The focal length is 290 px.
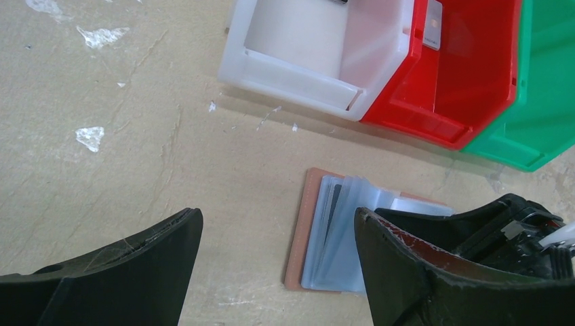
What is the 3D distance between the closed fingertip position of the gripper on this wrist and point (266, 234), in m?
0.098

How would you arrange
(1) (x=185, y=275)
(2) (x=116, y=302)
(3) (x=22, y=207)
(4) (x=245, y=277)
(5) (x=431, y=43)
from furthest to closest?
1. (5) (x=431, y=43)
2. (4) (x=245, y=277)
3. (3) (x=22, y=207)
4. (1) (x=185, y=275)
5. (2) (x=116, y=302)

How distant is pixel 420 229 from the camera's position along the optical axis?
223 mm

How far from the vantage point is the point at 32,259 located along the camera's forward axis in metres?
0.181

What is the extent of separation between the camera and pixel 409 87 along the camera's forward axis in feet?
0.994

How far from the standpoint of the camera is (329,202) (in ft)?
0.845

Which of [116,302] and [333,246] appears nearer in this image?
[116,302]

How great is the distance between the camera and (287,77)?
0.687 feet

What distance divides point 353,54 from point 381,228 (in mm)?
190

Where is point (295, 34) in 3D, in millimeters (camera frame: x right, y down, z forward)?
(4, -116, 258)

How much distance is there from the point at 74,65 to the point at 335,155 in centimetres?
20.9

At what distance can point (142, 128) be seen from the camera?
208mm

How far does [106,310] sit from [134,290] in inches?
0.49

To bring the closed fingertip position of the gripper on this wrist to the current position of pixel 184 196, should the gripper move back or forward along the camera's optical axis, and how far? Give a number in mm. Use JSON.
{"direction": "forward", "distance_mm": 69}

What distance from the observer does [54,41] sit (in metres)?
0.190

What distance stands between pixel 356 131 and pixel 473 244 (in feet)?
0.454

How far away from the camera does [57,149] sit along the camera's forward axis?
18.8 cm

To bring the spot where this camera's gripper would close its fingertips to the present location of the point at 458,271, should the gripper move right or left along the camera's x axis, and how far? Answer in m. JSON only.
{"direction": "right", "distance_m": 0.048}

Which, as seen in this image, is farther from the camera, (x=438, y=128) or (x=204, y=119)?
(x=438, y=128)

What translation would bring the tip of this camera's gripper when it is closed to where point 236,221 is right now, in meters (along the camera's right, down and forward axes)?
(-0.036, 0.019, 0.083)

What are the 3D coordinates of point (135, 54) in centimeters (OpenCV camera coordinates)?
(-11.3, -8.0, 20.8)

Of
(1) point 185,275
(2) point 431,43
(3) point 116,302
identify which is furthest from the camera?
(2) point 431,43

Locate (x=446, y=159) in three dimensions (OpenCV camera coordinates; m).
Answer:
(0.172, -0.007, 0.323)

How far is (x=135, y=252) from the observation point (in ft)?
0.281

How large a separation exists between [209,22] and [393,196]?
226mm

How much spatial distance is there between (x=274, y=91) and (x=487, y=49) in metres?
0.210

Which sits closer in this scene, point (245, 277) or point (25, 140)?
point (25, 140)
